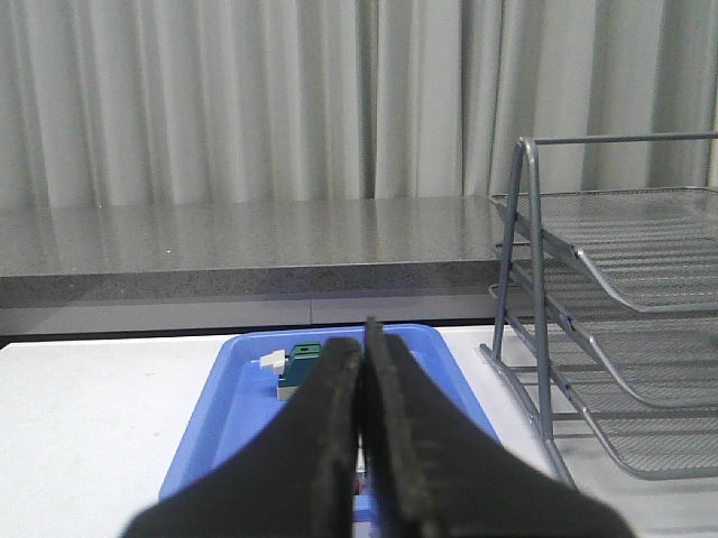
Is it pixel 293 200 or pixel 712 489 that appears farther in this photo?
pixel 293 200

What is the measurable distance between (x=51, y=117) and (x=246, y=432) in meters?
1.089

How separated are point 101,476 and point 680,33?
4.541 feet

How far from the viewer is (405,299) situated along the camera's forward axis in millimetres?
760

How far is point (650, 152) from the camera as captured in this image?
131.0cm

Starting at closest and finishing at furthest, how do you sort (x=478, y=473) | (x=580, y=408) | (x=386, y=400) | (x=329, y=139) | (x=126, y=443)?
(x=478, y=473) → (x=386, y=400) → (x=580, y=408) → (x=126, y=443) → (x=329, y=139)

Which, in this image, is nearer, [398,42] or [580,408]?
[580,408]

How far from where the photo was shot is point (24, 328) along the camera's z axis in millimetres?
763

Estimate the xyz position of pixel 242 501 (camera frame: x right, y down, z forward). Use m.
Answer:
(-0.013, 0.029, 0.061)

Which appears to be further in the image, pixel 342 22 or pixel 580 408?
pixel 342 22

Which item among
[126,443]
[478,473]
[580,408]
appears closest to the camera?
[478,473]

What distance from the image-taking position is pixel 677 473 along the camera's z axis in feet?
1.247

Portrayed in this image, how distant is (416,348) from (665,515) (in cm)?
31.9

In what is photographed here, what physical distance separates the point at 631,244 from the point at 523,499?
570 mm

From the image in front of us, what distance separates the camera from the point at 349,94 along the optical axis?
1.242m

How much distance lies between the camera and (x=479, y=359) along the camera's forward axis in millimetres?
661

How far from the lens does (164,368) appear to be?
2.182ft

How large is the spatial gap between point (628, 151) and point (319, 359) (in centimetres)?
140.1

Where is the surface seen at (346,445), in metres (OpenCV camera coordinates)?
(-0.002, 0.028, 0.078)

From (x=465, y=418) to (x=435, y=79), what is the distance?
1229 mm

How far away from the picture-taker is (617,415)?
501 mm

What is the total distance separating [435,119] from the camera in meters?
1.262

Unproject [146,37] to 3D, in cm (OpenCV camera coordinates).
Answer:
(-47.9, -46.4, 124.6)
